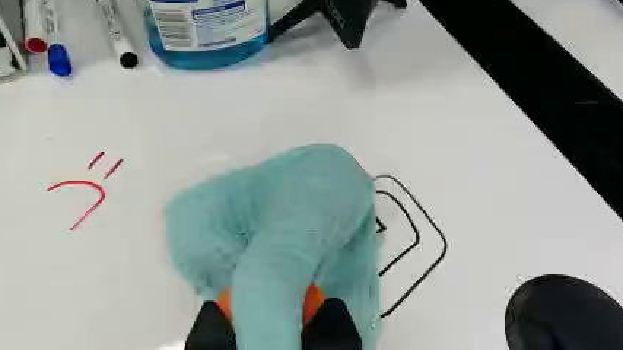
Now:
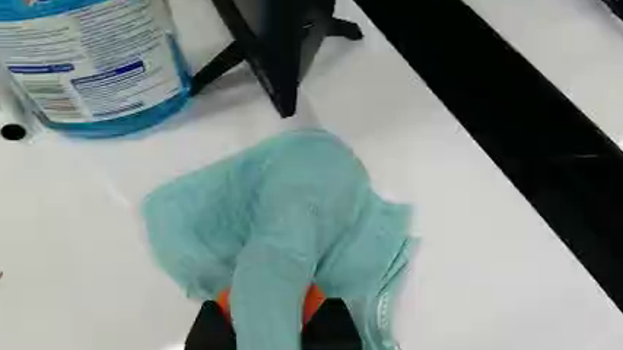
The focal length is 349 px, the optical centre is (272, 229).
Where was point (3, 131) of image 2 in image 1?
[121, 59]
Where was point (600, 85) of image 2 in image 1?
[602, 50]
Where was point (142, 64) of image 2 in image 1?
[243, 3]
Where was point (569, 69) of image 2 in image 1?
[577, 37]
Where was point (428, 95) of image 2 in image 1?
[460, 51]
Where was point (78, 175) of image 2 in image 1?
[178, 95]
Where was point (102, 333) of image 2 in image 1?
hidden
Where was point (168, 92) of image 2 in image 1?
[255, 32]
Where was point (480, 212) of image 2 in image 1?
[501, 136]
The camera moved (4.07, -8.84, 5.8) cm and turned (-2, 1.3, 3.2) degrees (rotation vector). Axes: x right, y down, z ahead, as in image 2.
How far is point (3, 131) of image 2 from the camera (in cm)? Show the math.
Same point in image 1: (121, 59)
Lens distortion: small
Without the rotation = (121, 59) rotated by (2, -1.3, -3.2) degrees = (99, 51)
Parallax in x = 99 - 3 = 96 px
Pixels from centre = 99 - 272 = -173 px
Depth = (focal length · move right - pixels from centre · move ahead) / parallax = (349 · 4.07 - (-173) · 5.8) / 96 = (1420.43 - (-1003.4)) / 96 = 2423.83 / 96 = 25.2 cm
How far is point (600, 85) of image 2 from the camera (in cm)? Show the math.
Same point in image 1: (602, 50)
Lens distortion: too large to triangulate
Estimated depth ≈ 27.4 cm
